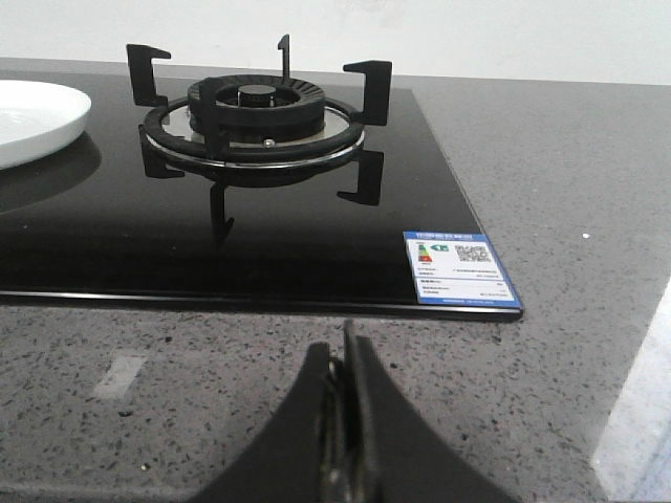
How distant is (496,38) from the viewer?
2.170ft

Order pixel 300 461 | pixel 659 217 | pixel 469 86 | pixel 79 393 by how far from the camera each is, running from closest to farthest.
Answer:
1. pixel 300 461
2. pixel 79 393
3. pixel 659 217
4. pixel 469 86

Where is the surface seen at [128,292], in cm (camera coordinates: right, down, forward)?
(-9.1, 2.4, 23.2)

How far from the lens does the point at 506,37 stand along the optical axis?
0.661 meters

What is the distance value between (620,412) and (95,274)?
227 mm

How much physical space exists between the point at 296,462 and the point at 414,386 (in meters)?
0.137

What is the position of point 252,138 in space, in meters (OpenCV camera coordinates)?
(-0.059, -0.074, 0.379)

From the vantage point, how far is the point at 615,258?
0.288 m

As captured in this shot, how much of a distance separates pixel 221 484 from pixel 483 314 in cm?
18.5

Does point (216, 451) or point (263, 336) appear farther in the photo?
point (263, 336)

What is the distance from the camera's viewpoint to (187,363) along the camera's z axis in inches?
7.92

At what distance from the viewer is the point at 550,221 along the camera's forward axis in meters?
0.323

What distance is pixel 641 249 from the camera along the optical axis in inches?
11.73

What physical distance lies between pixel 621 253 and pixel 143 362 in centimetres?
25.6

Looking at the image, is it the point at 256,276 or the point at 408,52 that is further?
the point at 408,52

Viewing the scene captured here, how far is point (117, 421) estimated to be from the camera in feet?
0.577

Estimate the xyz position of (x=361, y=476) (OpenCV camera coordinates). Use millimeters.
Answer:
(4, 33, 72)

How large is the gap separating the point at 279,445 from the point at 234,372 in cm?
13.3

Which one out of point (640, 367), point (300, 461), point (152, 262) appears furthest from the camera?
point (152, 262)

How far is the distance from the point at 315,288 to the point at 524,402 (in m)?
0.099

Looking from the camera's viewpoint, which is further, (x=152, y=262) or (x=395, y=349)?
(x=152, y=262)

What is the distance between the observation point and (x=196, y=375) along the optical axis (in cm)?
19.5

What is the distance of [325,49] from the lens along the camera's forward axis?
2.195 feet
